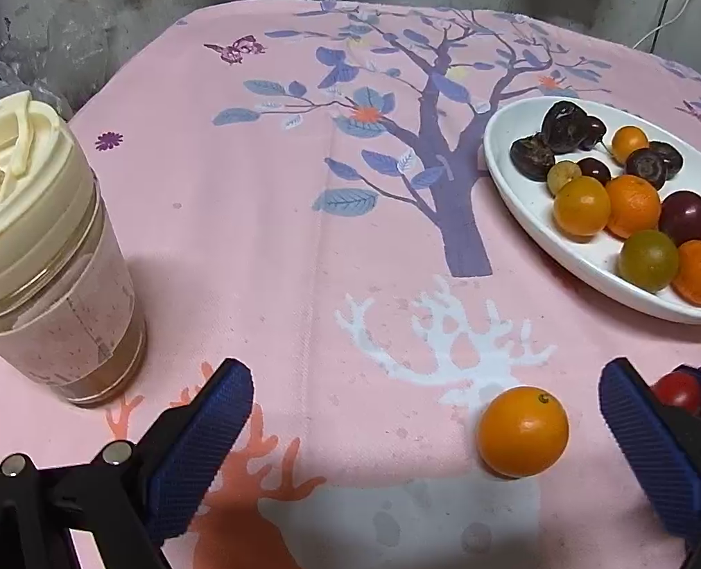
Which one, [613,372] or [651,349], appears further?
[651,349]

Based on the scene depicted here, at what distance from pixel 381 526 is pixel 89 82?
1157mm

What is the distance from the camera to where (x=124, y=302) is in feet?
0.54

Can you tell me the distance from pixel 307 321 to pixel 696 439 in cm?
17.3

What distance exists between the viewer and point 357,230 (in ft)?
0.82

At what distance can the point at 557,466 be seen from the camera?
0.533 ft

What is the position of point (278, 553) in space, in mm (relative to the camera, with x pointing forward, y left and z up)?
(141, 32, -104)

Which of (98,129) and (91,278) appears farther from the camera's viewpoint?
(98,129)

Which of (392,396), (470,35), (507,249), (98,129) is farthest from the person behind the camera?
(470,35)

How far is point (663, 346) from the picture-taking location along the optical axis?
196mm

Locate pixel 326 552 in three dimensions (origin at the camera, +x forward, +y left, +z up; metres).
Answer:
(0.142, 0.014, -0.103)

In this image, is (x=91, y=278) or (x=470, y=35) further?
(x=470, y=35)

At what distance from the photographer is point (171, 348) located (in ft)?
0.64

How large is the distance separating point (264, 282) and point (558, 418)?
155 millimetres

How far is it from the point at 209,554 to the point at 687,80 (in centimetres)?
83.7

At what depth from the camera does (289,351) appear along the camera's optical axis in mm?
198

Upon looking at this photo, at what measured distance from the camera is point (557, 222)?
0.24 metres

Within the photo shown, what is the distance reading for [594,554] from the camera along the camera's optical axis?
13.3 cm

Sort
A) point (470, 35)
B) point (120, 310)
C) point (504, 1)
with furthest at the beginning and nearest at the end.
point (504, 1), point (470, 35), point (120, 310)

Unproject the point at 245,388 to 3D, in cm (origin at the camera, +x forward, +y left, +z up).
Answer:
(11.5, 3.0, -2.9)

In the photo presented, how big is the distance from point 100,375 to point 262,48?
38.2 centimetres

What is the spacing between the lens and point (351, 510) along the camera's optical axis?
153 mm

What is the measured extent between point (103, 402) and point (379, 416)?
0.438 feet
